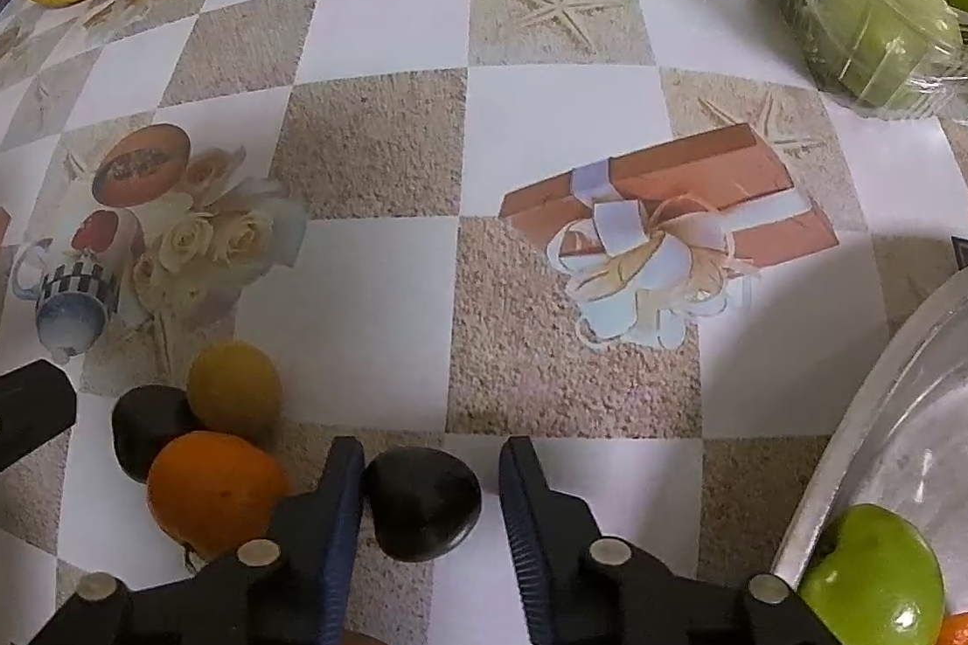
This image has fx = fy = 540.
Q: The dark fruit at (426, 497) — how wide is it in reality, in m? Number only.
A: 0.024
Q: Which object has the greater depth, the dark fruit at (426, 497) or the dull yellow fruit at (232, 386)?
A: dull yellow fruit
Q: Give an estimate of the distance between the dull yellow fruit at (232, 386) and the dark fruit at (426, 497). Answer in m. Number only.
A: 0.057
